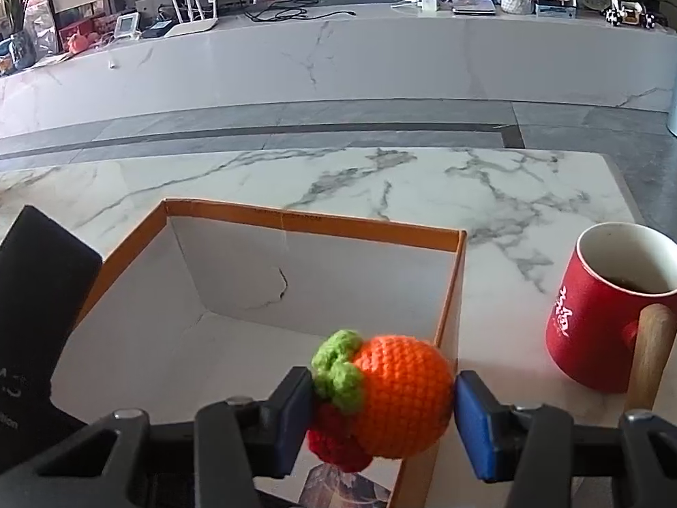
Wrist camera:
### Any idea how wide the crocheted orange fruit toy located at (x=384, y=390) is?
approximately 0.034 m

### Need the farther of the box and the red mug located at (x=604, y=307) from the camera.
the box

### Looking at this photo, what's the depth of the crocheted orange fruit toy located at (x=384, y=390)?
approximately 0.126 m

